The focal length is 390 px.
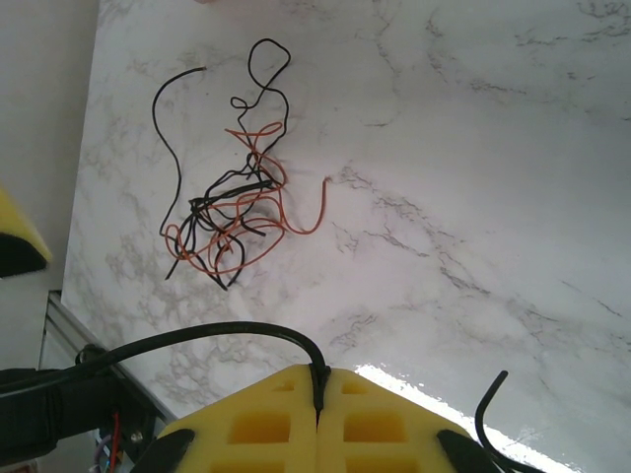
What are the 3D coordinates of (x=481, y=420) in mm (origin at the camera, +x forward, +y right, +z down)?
(200, 86, 94)

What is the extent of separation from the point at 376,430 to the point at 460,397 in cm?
15.9

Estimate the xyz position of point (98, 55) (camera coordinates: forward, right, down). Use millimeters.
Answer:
(599, -338, -286)

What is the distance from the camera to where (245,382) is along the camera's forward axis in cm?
32.4

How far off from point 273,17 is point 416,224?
0.225m

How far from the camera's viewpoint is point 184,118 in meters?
0.414

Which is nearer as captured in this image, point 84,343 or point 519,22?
point 519,22

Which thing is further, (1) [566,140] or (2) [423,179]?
(2) [423,179]

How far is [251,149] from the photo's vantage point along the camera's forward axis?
33.1cm

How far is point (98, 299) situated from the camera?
21.34 inches

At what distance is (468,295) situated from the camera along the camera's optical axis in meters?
0.208

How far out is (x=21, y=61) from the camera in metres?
0.598

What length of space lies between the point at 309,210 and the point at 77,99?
0.593 meters

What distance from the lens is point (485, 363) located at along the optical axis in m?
0.201

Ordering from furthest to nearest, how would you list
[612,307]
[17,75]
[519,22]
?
[17,75]
[519,22]
[612,307]

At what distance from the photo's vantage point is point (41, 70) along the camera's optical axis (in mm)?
619

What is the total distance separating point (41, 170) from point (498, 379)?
73.1cm
